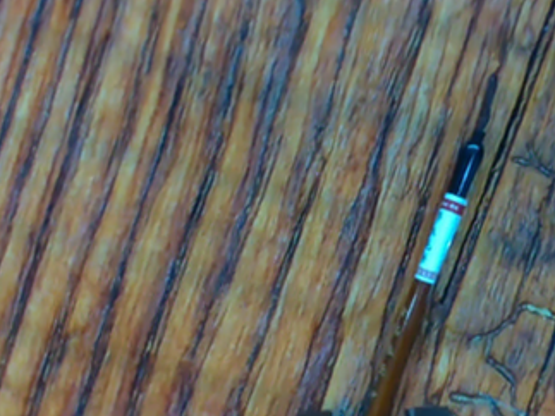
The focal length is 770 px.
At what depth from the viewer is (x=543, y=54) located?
11.78 inches

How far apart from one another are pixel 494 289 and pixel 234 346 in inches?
4.21

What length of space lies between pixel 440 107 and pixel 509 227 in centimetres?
5.5

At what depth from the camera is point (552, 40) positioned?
11.77 inches

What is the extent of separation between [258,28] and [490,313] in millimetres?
148

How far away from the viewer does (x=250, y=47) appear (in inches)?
12.63

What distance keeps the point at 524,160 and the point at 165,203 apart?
0.15m

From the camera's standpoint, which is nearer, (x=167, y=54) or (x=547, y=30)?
(x=547, y=30)

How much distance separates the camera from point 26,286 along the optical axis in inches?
13.07

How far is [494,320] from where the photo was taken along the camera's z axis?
0.30 m

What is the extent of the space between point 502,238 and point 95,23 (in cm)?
18.7

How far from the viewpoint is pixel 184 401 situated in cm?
32.0

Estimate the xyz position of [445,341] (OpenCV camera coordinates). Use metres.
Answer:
(0.067, 0.053, 0.302)

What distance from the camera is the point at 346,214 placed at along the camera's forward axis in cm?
31.1

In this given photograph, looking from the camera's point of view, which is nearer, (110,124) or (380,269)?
(380,269)

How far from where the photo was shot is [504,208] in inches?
11.81

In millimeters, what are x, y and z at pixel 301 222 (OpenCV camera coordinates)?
(10, 6, 314)

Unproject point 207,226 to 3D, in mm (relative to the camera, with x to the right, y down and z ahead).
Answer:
(-28, 7, 321)

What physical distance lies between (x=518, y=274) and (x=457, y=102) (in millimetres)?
73

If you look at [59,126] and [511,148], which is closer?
[511,148]

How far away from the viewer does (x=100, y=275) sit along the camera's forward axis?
12.90 inches
